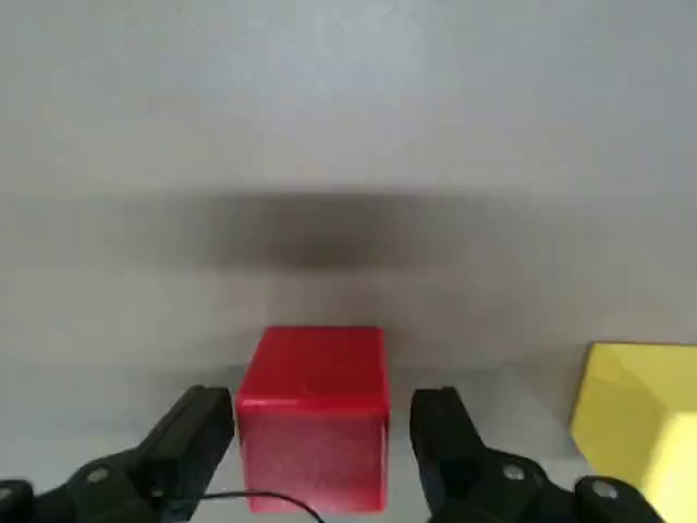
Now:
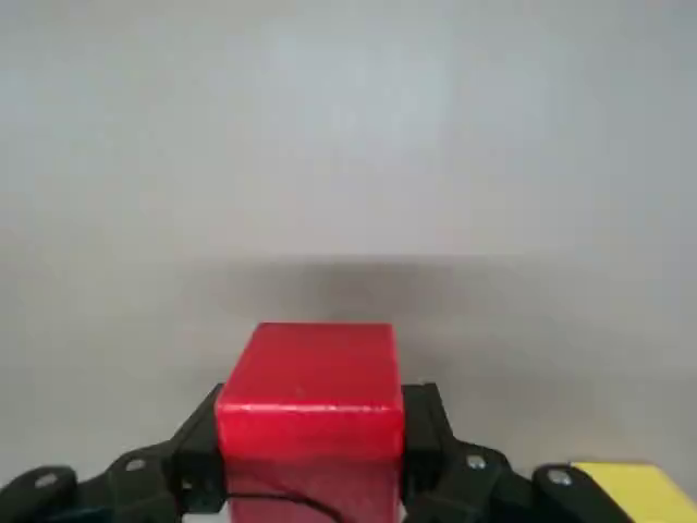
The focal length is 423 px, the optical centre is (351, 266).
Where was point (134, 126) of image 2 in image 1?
out of view
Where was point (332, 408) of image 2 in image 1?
moved
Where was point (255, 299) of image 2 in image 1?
[127, 89]
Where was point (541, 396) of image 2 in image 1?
[565, 250]
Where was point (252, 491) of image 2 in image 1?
moved
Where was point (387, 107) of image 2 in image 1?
out of view
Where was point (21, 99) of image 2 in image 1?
out of view
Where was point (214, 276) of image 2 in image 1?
[52, 46]
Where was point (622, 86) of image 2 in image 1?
out of view
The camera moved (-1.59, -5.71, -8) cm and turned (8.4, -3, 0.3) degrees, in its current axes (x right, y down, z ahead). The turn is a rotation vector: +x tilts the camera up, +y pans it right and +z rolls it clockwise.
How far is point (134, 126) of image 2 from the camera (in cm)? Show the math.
Match in image 1: out of view, so can't triangulate
Estimated depth ≈ 22.2 cm
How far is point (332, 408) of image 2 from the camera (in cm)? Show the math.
Match in image 1: it moved, so can't triangulate
Estimated depth ≈ 10.3 cm
